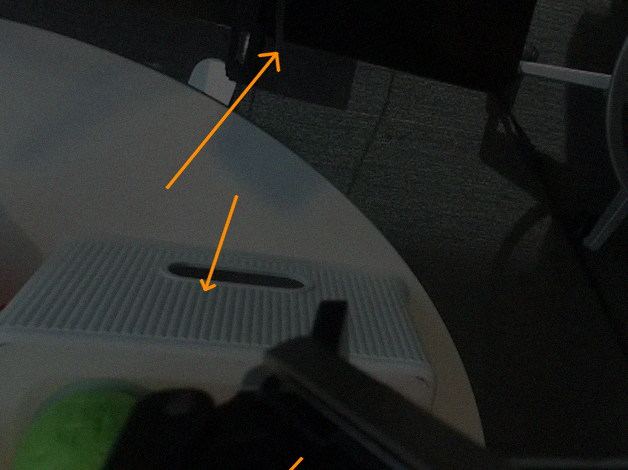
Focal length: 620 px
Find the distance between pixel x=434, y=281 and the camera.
approximately 51.2 inches
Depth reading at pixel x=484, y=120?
approximately 48.0 inches
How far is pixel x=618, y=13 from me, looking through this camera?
approximately 45.1 inches
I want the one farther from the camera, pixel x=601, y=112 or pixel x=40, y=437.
pixel x=601, y=112
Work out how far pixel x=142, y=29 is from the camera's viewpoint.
approximately 44.8 inches
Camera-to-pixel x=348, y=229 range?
approximately 20.5 inches
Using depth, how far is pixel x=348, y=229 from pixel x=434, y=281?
approximately 32.2 inches
